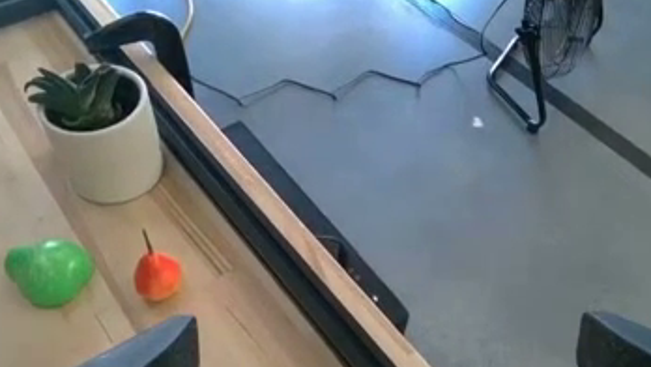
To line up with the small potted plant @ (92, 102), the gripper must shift left.
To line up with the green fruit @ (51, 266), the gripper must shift left.
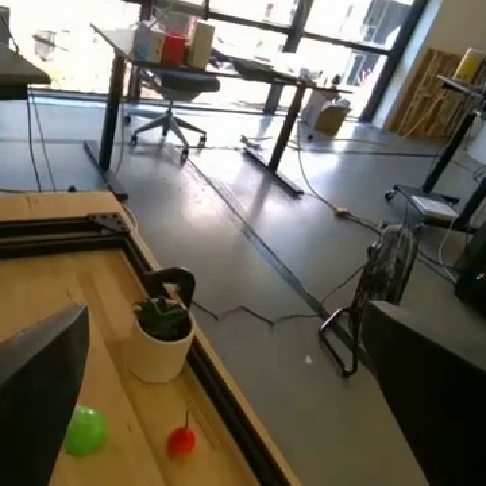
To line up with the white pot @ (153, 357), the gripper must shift left.
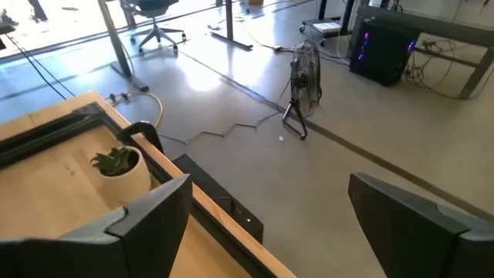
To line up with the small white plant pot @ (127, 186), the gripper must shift left.
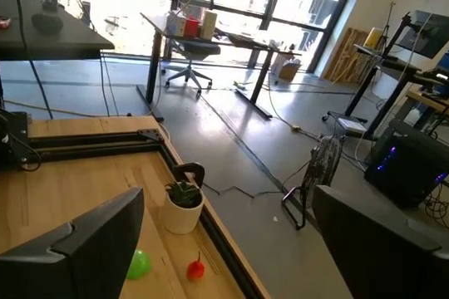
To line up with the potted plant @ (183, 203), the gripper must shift left.
